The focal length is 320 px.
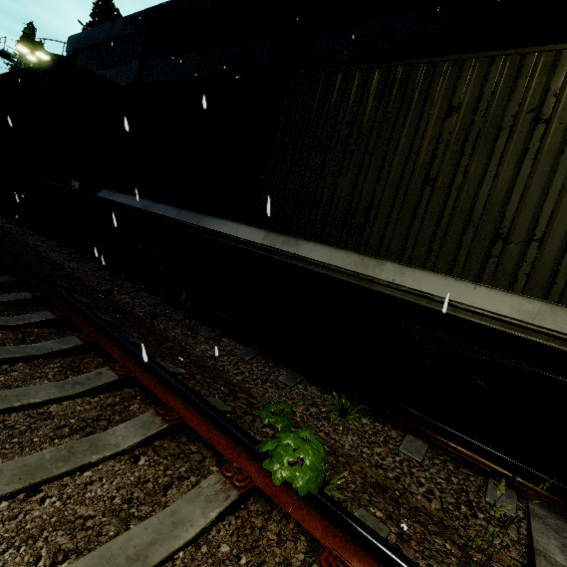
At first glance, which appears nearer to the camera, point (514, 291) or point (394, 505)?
point (394, 505)

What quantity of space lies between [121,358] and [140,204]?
457 cm

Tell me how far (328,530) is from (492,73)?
14.4 ft

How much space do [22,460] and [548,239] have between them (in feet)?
14.6

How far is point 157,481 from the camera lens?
2.02m

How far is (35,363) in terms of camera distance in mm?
2929

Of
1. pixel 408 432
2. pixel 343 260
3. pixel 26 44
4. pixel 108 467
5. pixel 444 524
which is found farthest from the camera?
pixel 26 44

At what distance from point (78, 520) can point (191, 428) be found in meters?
0.99

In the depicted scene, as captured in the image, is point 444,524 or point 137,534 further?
point 444,524

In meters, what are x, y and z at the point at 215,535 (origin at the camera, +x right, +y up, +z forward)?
(-0.38, -1.40, 1.77)

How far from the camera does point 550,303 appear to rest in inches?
116

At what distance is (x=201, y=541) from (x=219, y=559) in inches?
5.4

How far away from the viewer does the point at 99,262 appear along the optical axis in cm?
762

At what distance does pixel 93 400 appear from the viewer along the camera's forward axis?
103 inches

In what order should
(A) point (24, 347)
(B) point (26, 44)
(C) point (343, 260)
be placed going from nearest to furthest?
(A) point (24, 347) < (C) point (343, 260) < (B) point (26, 44)

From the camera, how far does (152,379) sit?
2861 mm

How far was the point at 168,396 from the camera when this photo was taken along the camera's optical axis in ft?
8.86

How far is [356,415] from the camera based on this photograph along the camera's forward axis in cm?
348

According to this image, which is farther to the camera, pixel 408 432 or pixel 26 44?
pixel 26 44

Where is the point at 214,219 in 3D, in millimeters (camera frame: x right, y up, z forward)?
(-1191, 1100, 5520)

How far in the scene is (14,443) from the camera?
2.01m

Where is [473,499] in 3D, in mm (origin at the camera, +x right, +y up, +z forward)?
(1637, -1862, 2739)

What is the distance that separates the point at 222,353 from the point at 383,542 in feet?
10.2
